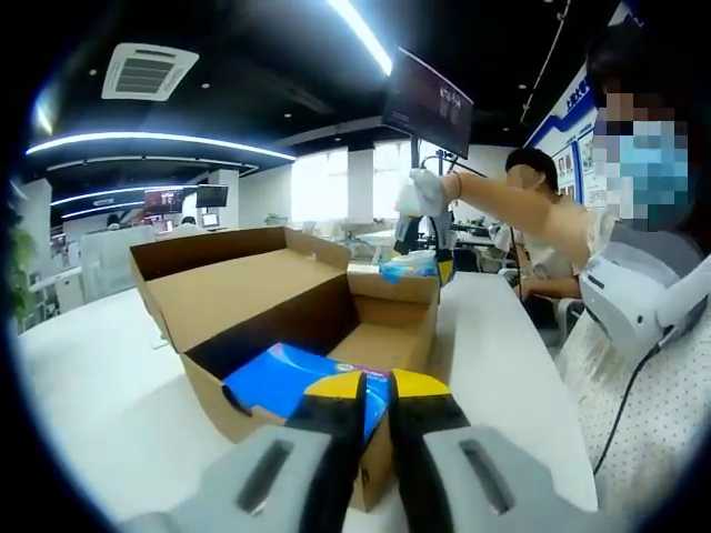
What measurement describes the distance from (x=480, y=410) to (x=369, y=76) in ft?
10.818

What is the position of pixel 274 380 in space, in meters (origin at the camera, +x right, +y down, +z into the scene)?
(-0.075, 0.086, 0.155)

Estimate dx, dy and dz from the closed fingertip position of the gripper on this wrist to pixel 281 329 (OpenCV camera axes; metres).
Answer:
(-0.095, 0.014, 0.110)

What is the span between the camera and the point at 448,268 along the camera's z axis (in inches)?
15.50

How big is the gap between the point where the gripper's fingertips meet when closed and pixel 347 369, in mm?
64

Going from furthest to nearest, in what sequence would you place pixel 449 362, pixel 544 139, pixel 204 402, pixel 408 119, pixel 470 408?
1. pixel 544 139
2. pixel 408 119
3. pixel 449 362
4. pixel 470 408
5. pixel 204 402

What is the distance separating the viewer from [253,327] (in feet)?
0.647

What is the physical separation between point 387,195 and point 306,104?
2.272 metres

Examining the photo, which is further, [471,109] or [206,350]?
[471,109]

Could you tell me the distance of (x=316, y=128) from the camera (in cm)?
372.4

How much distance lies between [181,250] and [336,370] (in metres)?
0.262

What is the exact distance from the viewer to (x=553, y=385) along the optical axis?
19.5 cm

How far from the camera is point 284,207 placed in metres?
5.097

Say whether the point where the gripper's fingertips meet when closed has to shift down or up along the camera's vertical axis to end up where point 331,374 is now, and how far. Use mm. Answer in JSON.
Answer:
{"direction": "down", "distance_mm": 32}

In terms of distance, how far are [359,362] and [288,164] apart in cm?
571.6

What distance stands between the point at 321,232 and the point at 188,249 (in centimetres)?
352.3

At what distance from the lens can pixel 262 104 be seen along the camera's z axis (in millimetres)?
2469

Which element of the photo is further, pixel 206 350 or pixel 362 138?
pixel 362 138

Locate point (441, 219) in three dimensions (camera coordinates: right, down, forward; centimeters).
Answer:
(11.8, -8.6, 37.7)

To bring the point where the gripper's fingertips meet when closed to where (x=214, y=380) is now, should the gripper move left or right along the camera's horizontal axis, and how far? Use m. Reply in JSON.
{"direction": "left", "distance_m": 0.091}

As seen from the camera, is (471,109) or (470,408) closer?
(470,408)

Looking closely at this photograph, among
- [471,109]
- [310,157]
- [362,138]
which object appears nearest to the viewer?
[471,109]

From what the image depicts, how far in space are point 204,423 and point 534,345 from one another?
0.453 m

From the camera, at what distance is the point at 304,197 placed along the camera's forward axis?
5.027 meters

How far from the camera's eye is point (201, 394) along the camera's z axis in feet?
0.413

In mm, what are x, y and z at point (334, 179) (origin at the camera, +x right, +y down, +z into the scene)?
(-799, -1964, 4745)

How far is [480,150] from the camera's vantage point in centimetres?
352.3
